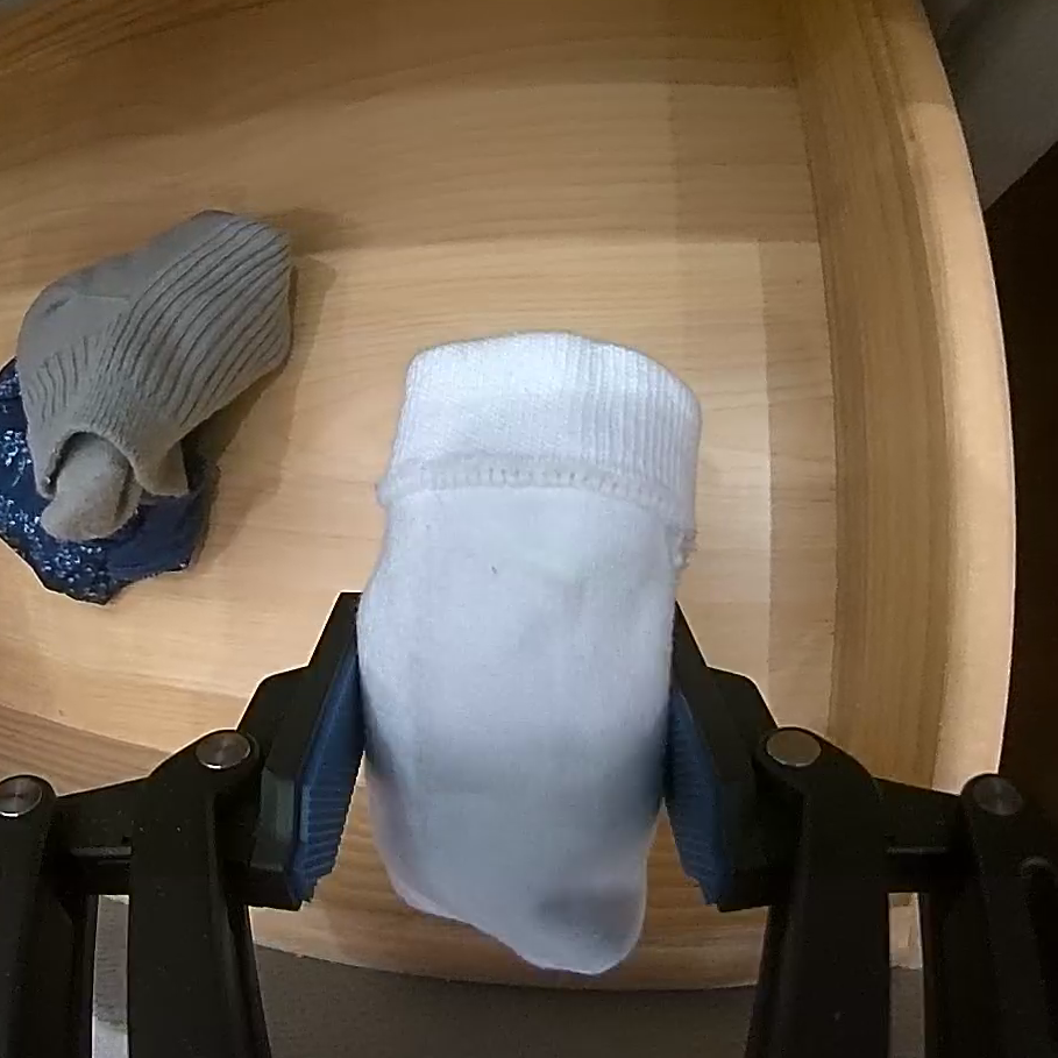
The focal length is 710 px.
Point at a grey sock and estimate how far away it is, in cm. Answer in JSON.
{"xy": [142, 345], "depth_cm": 16.4}
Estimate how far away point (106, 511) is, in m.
0.158
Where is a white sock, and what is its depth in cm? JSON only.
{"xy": [537, 497], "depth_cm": 9.7}
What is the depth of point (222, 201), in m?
0.219
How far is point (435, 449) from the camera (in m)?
0.104
